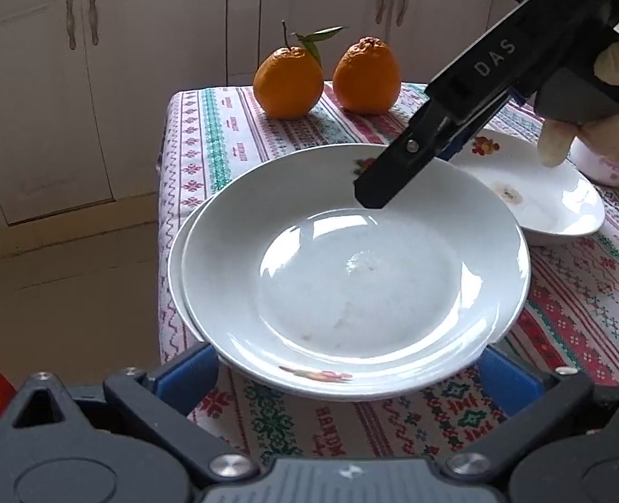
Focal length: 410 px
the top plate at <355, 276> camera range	206 mm
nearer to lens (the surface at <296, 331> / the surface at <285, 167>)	the surface at <296, 331>
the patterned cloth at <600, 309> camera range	232 mm
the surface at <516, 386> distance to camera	100 mm
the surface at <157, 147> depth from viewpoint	1059 mm
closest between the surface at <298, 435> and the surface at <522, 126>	the surface at <298, 435>
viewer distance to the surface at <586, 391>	75 mm
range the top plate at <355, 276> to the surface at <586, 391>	138 mm
